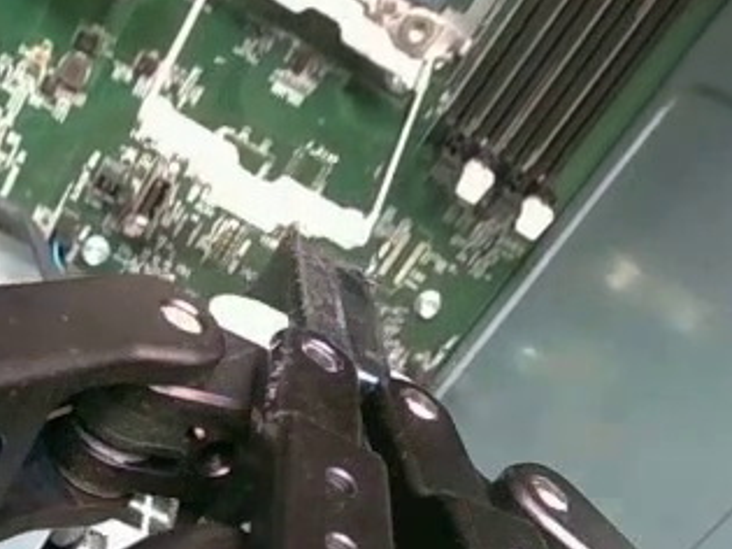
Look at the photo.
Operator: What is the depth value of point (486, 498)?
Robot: Approximately 11.7 cm.
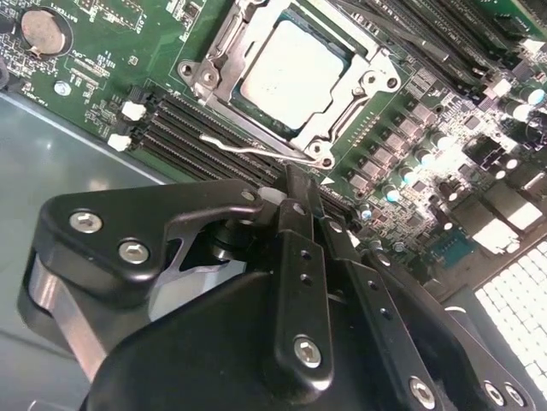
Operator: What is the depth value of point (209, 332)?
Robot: Approximately 6.6 cm.
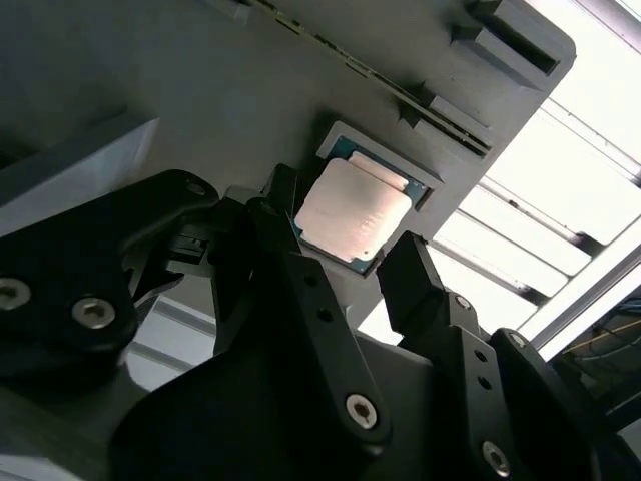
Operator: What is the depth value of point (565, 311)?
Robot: Approximately 23.3 cm.
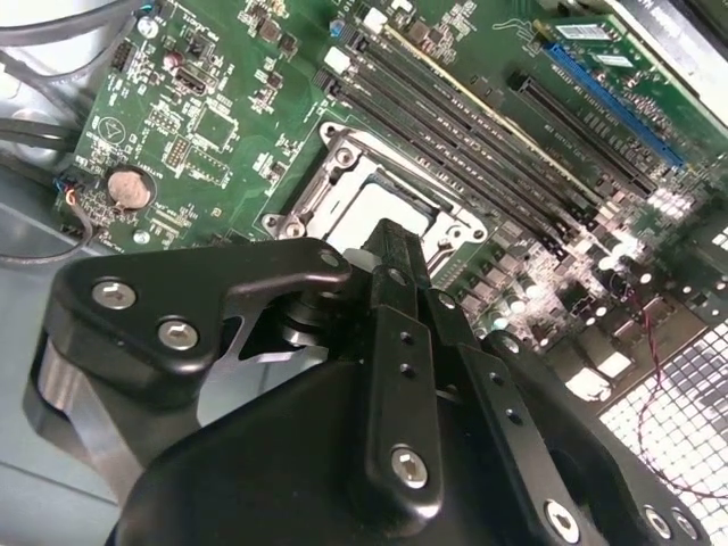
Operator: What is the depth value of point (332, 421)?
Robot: Approximately 7.4 cm.
